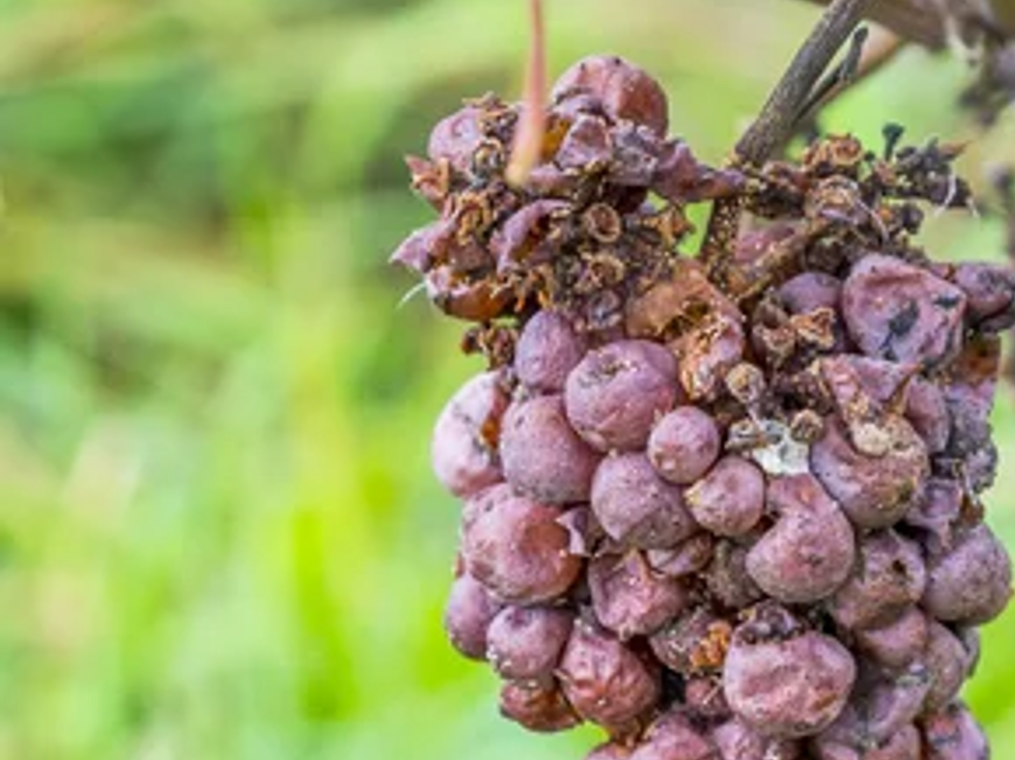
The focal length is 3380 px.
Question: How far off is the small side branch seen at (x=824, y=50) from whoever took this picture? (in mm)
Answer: 390 millimeters.

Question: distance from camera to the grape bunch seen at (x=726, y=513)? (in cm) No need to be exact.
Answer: 38 centimeters.

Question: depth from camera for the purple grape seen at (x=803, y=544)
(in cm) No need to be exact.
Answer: 38 centimeters.

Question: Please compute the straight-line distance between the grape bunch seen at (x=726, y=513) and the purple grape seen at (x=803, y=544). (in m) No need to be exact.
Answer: 0.01 meters.

